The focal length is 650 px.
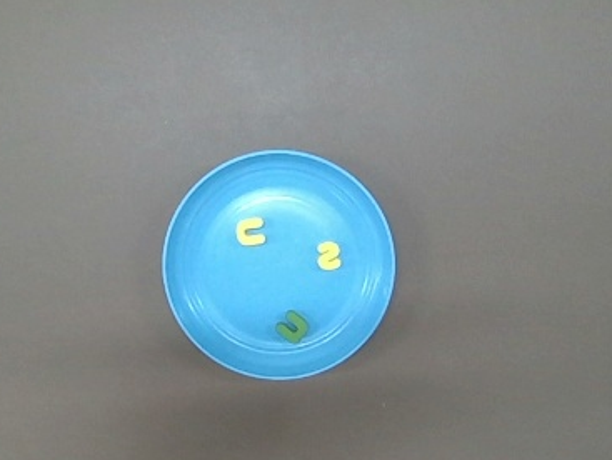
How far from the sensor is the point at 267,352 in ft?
1.853

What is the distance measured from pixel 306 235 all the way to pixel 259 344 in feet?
0.342

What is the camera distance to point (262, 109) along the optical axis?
56.4 cm

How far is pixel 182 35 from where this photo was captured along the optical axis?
55.6cm

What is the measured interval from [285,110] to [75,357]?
29.2 centimetres

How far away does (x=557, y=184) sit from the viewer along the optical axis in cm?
58.1

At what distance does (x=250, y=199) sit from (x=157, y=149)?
93mm

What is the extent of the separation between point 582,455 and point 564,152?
27.5cm

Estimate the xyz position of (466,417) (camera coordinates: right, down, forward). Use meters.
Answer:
(0.145, 0.171, 0.592)

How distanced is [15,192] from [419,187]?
0.357 m

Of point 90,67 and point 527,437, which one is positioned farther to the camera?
point 527,437

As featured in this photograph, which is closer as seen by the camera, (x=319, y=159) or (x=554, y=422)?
(x=319, y=159)

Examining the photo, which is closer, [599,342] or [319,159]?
[319,159]

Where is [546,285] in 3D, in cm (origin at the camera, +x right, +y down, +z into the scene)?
(21.0, 5.0, 58.7)

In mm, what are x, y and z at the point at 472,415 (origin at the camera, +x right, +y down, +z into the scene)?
(151, 170, 592)

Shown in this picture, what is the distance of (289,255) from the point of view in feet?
1.865

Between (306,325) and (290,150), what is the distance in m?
0.153

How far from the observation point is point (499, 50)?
57.0cm

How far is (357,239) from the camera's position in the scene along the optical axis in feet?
1.857

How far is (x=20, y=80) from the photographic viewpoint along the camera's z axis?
0.552 meters

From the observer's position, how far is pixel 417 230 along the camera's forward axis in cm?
57.8
